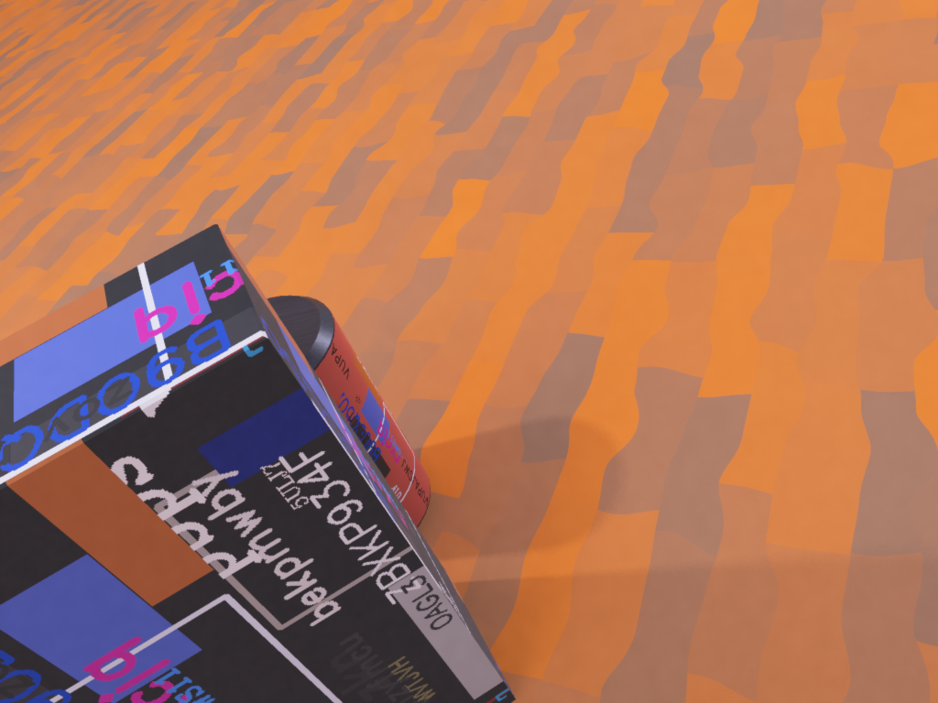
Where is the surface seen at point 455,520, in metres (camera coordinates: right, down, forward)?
(-0.006, 0.081, 0.391)

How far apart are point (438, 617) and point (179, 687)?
82 millimetres

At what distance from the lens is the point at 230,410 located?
19.1 cm

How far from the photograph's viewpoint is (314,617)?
0.798ft

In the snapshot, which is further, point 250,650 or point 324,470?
point 250,650

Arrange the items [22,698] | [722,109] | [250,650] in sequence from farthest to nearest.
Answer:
[722,109]
[250,650]
[22,698]

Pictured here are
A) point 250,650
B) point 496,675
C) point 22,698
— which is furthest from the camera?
point 496,675

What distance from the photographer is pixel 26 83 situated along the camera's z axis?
3.853 ft

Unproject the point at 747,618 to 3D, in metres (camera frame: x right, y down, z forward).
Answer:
(0.108, 0.103, 0.315)

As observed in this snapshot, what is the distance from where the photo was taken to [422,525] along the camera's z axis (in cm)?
39.5

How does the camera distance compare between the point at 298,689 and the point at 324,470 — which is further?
the point at 298,689

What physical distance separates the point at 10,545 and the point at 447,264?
378mm

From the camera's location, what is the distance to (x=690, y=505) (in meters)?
0.356

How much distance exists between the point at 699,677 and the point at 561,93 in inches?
18.79

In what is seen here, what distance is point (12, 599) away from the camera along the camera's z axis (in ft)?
0.636

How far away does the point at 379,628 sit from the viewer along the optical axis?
25.9cm

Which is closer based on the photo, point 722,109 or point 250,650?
point 250,650

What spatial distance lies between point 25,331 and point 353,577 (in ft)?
0.375

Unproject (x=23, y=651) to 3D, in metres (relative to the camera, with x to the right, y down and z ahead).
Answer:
(-0.112, 0.075, 0.204)

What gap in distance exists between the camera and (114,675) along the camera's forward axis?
0.727 feet

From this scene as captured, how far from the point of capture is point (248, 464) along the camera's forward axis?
0.202 meters

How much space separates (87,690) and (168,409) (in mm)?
94

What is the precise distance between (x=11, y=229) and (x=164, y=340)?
74.0 centimetres
